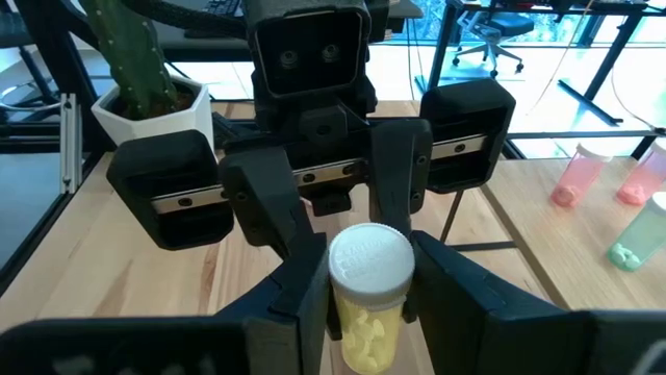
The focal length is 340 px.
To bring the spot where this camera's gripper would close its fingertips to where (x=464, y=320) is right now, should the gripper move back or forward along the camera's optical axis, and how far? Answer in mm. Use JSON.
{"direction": "back", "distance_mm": 43}

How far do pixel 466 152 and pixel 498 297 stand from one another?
0.13 meters

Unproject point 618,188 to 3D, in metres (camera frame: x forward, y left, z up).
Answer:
(0.339, -0.284, 0.000)

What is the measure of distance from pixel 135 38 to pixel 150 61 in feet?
0.10

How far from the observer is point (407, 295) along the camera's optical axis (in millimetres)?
98

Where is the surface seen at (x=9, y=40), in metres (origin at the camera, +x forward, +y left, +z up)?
(1.712, 1.685, 0.753)

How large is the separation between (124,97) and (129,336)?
491 millimetres

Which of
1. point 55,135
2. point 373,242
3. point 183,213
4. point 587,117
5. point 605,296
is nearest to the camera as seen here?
point 373,242

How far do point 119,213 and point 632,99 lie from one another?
3.74 meters

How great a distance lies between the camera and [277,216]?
0.458 feet

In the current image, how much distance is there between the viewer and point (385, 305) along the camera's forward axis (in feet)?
0.31

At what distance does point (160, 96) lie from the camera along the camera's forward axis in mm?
439

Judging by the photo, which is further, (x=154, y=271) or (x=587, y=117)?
(x=587, y=117)

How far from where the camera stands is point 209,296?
0.39m

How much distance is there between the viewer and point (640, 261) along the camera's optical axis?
261mm

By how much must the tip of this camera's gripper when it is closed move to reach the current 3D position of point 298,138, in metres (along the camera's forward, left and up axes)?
(0.049, 0.030, 0.042)

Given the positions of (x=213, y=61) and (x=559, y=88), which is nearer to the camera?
(x=213, y=61)

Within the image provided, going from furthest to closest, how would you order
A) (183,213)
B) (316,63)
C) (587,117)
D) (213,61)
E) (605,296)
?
(587,117) > (213,61) > (605,296) > (183,213) > (316,63)

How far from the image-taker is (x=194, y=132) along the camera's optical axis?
6.01 inches

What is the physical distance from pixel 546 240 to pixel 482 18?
341.8 cm

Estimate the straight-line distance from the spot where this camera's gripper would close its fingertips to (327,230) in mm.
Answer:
368

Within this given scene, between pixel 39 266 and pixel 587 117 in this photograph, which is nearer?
pixel 39 266

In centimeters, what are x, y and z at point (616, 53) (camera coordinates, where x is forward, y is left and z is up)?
(262.4, -217.7, 105.3)

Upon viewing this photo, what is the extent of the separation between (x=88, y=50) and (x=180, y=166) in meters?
0.51

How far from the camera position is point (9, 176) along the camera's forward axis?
0.52 meters

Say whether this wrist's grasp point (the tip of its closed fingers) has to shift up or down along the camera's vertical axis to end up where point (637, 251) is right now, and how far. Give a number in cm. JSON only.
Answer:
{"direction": "down", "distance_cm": 3.1}

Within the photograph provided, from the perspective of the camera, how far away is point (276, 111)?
157mm
